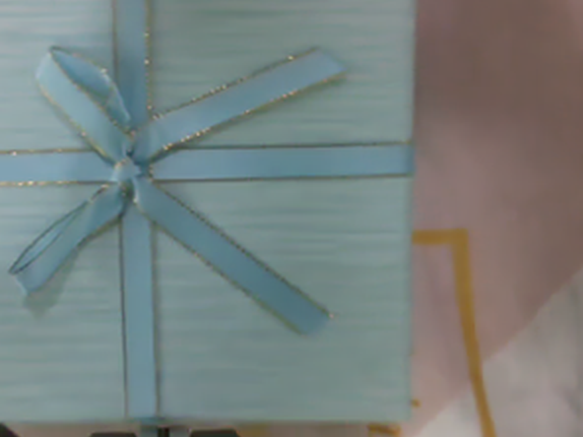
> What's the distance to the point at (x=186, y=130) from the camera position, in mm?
238 mm
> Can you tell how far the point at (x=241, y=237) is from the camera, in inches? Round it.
10 in
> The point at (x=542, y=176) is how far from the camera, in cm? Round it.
33 cm
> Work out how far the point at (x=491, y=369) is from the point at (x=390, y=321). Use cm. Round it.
8 cm
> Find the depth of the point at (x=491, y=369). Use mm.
320 mm
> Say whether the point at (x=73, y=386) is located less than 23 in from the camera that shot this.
Yes
